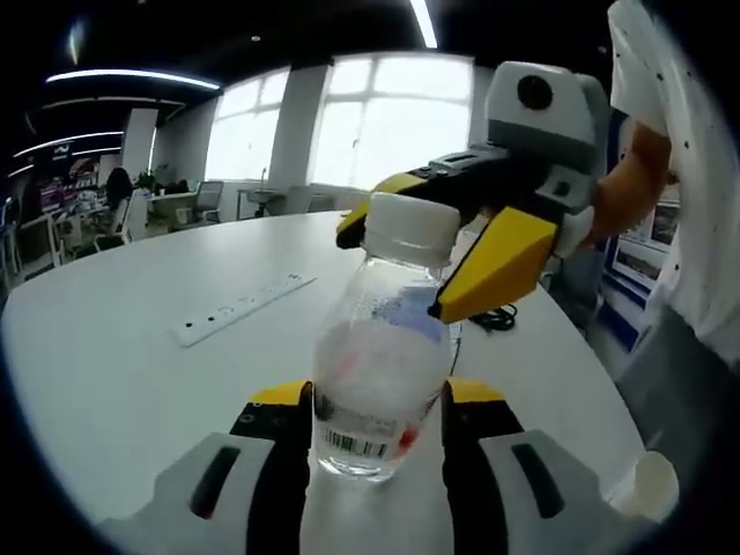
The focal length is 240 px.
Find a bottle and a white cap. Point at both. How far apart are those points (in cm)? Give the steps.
Bottle: pixel (376, 370), depth ≈ 7.3 cm
White cap: pixel (407, 229), depth ≈ 6.9 cm
Gap across the image ≈ 4.4 cm
Depth gap = 7.3 - 6.9 = 0.4 cm
Distance = √(gap across the image² + depth gap²) = √(4.4² + 0.4²) = 4.4 cm
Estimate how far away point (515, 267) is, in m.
0.072
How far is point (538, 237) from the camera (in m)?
0.071
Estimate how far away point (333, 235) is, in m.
0.849
